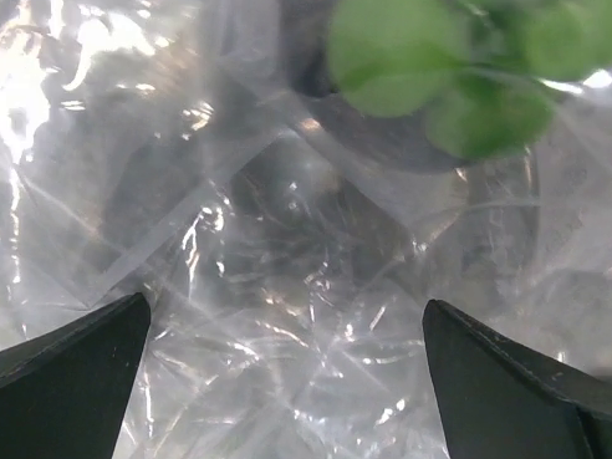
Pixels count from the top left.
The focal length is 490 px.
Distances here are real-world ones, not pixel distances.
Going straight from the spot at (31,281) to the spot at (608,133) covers 18.0 cm.
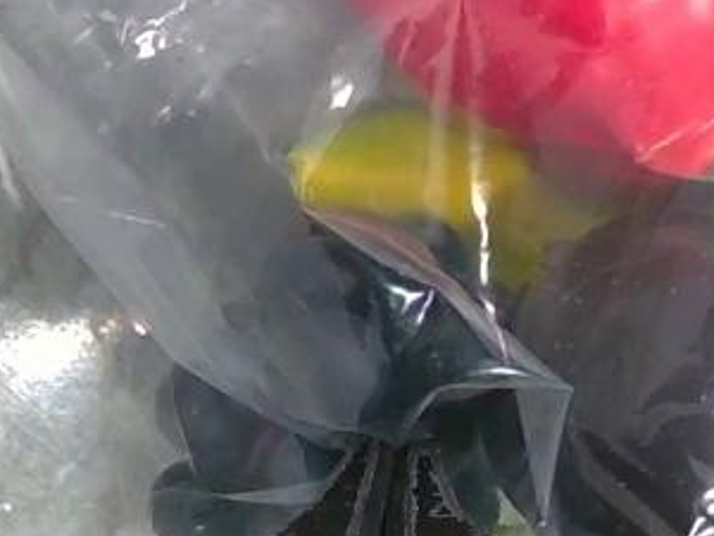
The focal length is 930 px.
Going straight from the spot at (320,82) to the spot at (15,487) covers 10.7 cm.
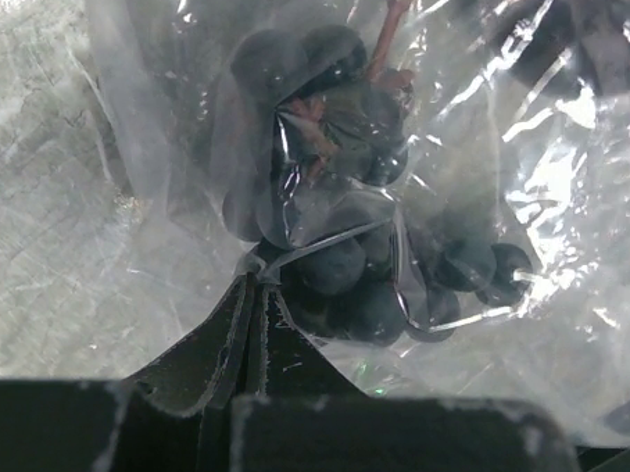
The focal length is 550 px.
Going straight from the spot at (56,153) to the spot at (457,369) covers 18.5 cm.
